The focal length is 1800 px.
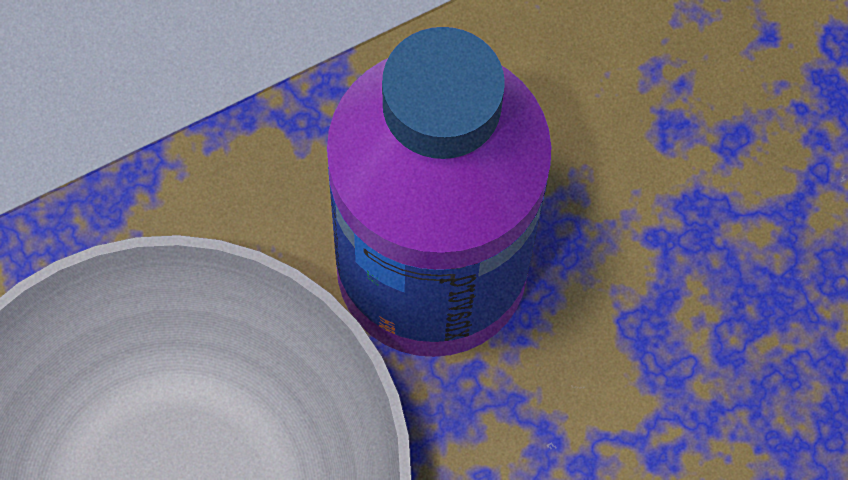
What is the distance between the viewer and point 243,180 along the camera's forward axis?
571mm

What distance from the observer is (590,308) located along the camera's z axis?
55.8cm

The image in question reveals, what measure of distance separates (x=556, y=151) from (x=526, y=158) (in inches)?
4.40

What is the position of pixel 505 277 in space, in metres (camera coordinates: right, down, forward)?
(0.023, 0.011, 0.505)

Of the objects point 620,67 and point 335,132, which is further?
point 620,67

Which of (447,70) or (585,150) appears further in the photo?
(585,150)

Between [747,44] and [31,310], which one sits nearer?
[31,310]

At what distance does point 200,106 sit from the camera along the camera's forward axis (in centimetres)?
149.2

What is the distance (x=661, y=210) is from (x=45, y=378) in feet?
0.647

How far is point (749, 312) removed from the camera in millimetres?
558

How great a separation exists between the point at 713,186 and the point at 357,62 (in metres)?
0.122

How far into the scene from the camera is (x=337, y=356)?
523 mm

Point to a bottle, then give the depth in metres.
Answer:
(436, 193), 0.456 metres

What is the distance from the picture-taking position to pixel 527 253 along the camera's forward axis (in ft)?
1.673

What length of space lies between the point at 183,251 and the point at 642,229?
0.146 metres

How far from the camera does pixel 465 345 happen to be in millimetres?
546

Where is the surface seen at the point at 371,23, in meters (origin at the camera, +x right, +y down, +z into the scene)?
(-0.044, -0.183, 1.523)

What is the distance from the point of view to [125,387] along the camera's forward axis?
541 mm
